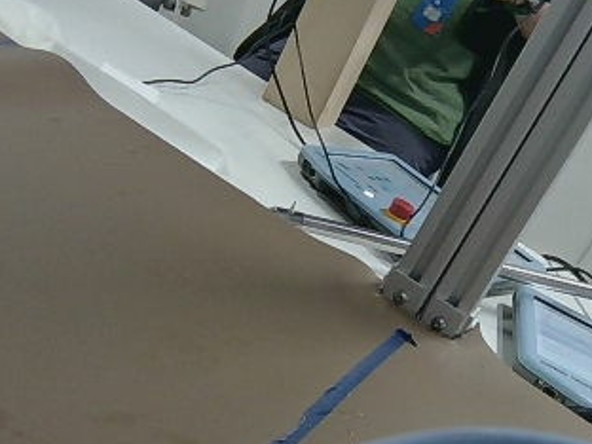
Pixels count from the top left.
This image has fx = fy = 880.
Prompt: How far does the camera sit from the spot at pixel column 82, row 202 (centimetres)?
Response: Estimated at 55.1 centimetres.

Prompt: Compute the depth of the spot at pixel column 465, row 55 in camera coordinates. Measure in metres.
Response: Approximately 1.582 metres.

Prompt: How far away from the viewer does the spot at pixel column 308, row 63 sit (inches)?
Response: 50.9 inches or so.

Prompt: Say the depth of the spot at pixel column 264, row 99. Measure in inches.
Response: It's 52.0 inches away.

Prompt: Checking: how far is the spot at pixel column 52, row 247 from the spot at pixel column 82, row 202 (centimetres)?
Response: Around 6.8 centimetres, point to point.

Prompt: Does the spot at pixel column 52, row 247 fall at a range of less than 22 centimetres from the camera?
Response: nope

